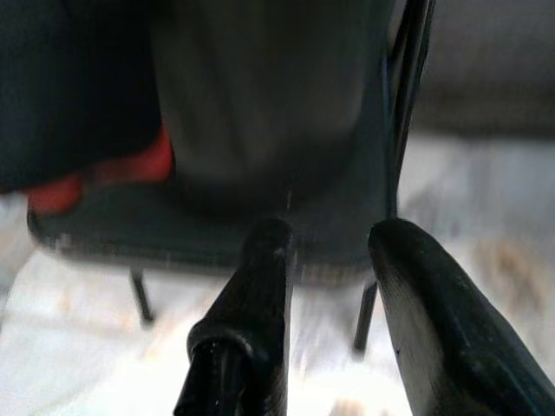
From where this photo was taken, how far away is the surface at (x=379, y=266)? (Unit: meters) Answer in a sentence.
Looking through the camera, the surface at (x=379, y=266) is about 0.093 m away.
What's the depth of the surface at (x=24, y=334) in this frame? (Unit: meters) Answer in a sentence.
Relative to the camera, the surface at (x=24, y=334) sits at a depth of 0.699 m.
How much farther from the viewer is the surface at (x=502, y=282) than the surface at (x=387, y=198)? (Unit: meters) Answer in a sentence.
Taking the surface at (x=387, y=198) as the reference, the surface at (x=502, y=282) is farther away by 0.341 m.
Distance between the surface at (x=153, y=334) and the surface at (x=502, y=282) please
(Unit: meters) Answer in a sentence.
In the real scene, the surface at (x=153, y=334) and the surface at (x=502, y=282) are separated by 0.676 m, point to point.
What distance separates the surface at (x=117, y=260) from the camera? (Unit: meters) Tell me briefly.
The surface at (x=117, y=260) is at a depth of 0.324 m.
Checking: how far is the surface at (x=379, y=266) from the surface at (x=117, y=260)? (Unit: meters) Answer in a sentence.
In the real scene, the surface at (x=379, y=266) and the surface at (x=117, y=260) are separated by 0.293 m, point to point.
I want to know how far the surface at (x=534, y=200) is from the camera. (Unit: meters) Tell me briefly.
The depth of the surface at (x=534, y=200) is 0.768 m.
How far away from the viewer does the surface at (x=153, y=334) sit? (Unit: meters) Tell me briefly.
The surface at (x=153, y=334) sits 0.675 m from the camera.
